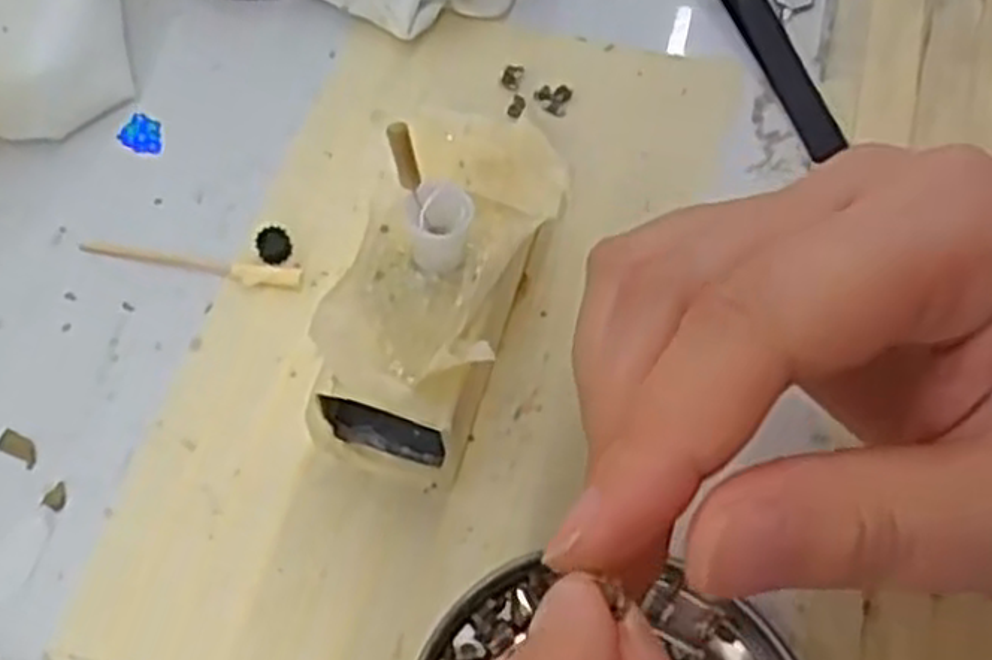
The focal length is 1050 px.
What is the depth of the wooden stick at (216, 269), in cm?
26.7
